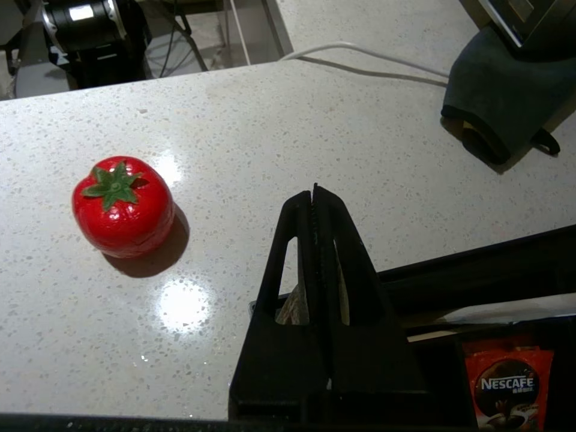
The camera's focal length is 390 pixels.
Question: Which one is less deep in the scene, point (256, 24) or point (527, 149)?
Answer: point (527, 149)

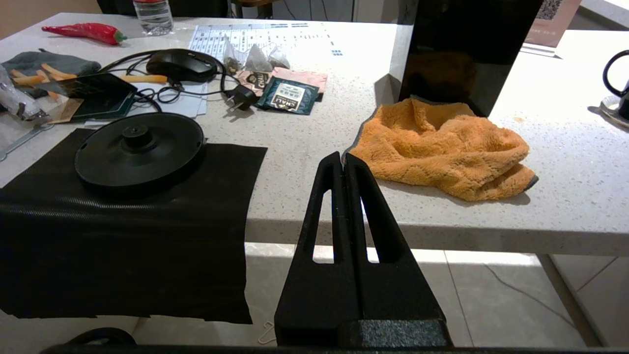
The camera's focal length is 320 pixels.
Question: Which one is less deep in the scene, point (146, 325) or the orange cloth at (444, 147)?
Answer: the orange cloth at (444, 147)

